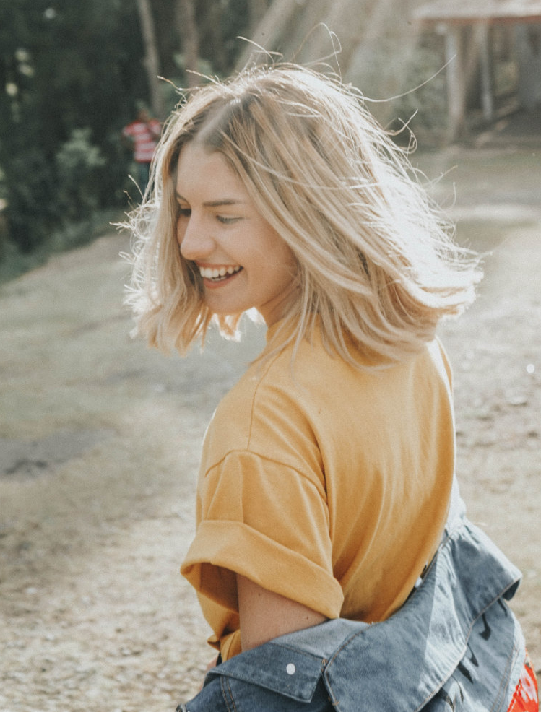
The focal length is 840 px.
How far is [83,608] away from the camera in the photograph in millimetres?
2941

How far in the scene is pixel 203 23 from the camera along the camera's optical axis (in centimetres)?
2098

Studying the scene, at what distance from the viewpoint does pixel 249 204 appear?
1523 millimetres

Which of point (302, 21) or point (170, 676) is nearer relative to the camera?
point (170, 676)

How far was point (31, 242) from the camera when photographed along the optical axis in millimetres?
20851

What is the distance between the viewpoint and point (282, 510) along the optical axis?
127 cm

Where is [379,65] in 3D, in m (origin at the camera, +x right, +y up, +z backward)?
(2.37, 6.31, -18.13)

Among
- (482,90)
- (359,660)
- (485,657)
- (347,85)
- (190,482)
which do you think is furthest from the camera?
(482,90)

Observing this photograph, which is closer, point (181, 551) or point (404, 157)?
point (404, 157)

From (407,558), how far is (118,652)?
4.58ft

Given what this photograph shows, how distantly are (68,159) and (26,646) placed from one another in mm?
17376

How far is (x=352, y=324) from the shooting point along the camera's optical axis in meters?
1.46

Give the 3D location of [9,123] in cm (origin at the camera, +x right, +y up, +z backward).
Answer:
(-650, 577, -2073)

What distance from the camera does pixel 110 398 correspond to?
5.26m

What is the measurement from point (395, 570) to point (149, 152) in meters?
13.8

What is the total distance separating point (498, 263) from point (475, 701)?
6668 millimetres

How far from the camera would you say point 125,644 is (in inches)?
106

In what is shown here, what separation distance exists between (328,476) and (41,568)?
7.25 ft

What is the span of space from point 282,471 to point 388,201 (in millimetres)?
609

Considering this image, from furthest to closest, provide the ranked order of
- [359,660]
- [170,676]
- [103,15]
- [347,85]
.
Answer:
[103,15], [170,676], [347,85], [359,660]

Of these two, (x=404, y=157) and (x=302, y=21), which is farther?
(x=302, y=21)

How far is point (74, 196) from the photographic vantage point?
19.3 metres

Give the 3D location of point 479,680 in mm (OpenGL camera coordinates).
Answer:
(375, -584, -1504)
